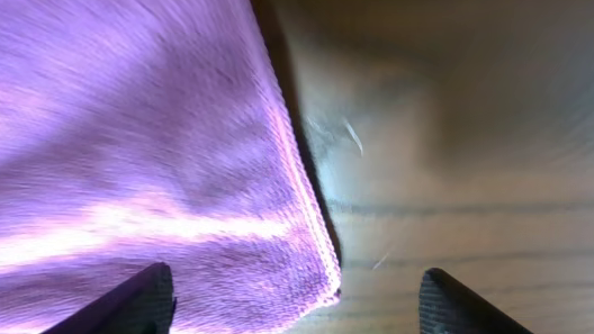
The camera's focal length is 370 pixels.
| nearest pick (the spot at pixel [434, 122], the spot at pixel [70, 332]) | the spot at pixel [70, 332] |
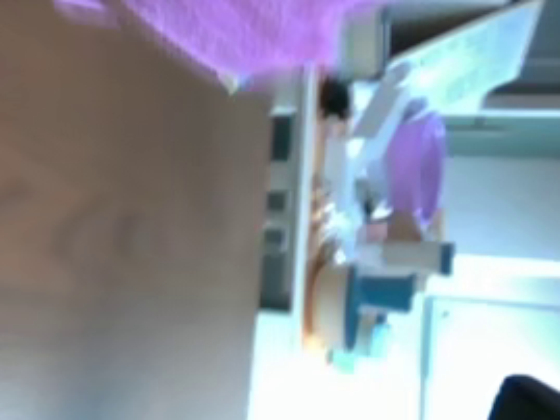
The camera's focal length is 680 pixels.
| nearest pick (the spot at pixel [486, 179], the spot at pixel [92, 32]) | the spot at pixel [92, 32] |
